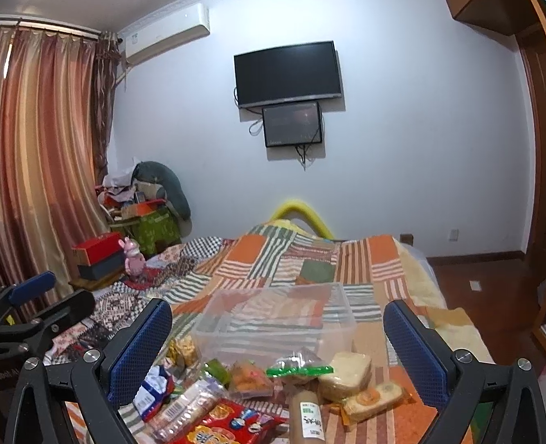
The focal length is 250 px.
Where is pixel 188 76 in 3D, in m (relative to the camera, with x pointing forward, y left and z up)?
(1.745, 0.692, 1.194)

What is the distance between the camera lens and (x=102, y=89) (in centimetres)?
171.3

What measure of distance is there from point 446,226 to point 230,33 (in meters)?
2.26

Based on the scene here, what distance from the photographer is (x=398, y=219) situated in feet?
5.58

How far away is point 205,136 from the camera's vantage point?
6.087ft

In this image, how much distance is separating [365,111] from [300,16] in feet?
2.92

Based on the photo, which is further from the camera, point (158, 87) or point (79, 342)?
point (158, 87)

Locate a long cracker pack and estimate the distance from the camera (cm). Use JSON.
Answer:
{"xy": [190, 407], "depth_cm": 24.4}

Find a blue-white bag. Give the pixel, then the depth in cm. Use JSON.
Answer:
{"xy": [153, 387], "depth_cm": 27.8}

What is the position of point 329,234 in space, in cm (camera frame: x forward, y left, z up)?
(183.6, -41.9, -8.9)

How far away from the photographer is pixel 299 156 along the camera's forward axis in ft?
5.72

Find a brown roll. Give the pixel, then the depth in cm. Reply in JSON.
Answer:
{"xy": [308, 424], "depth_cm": 20.2}

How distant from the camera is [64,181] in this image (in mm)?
1428

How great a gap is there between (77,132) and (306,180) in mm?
1910

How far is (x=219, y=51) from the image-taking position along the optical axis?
163.6 centimetres

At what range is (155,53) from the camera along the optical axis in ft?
5.69

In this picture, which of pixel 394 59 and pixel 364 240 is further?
pixel 394 59

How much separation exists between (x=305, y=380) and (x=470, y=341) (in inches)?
12.55

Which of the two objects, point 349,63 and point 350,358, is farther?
point 349,63

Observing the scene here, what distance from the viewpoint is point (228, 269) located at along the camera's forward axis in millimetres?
889

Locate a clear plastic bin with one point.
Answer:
(276, 317)

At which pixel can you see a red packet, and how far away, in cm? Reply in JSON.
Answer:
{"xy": [219, 440], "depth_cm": 19.1}
